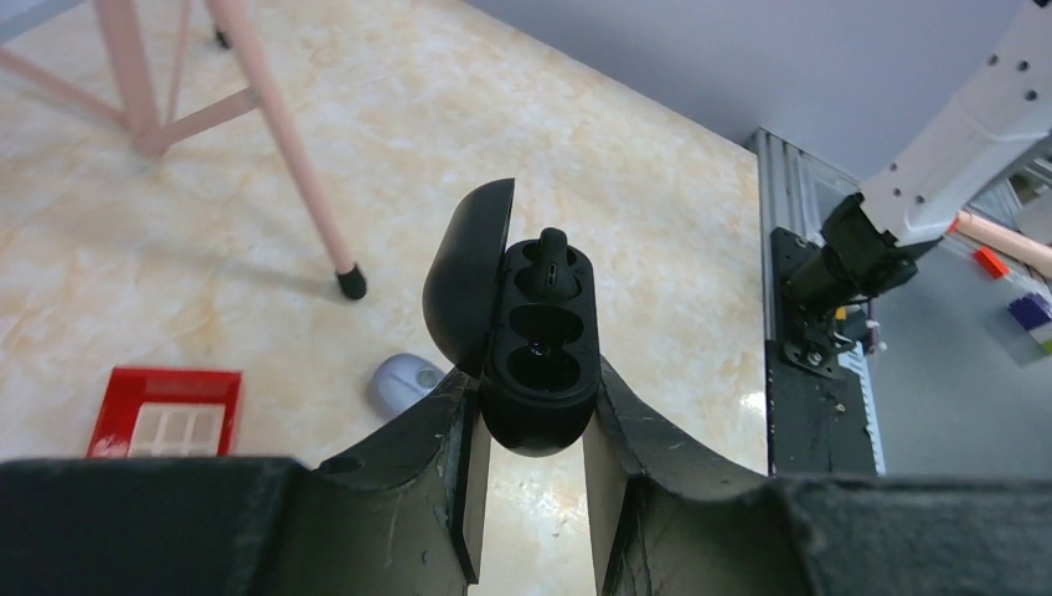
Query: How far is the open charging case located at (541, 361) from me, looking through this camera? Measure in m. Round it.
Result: 0.11 m
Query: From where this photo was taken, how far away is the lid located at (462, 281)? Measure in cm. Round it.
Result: 10 cm
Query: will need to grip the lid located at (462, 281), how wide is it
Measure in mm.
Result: 14 mm
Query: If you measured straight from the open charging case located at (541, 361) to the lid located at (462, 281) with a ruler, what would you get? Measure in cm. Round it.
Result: 2 cm
